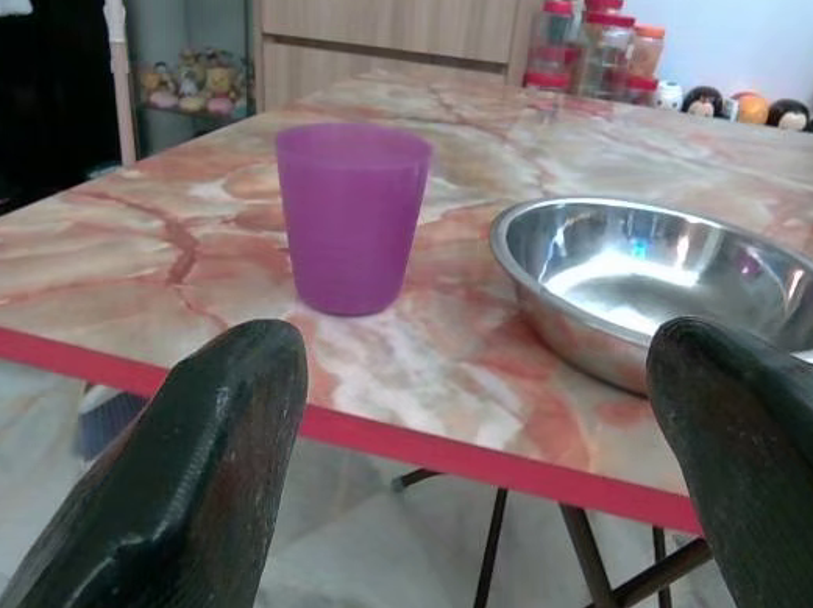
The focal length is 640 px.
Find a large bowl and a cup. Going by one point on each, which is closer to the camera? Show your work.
Large bowl: pixel (678, 282), depth ≈ 35.3 cm
Cup: pixel (353, 214), depth ≈ 27.7 cm
Compare the depths: 27.7 < 35.3
Closer: cup
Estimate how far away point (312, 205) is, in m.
0.28
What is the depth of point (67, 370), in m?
0.28
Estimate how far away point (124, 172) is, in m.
0.47
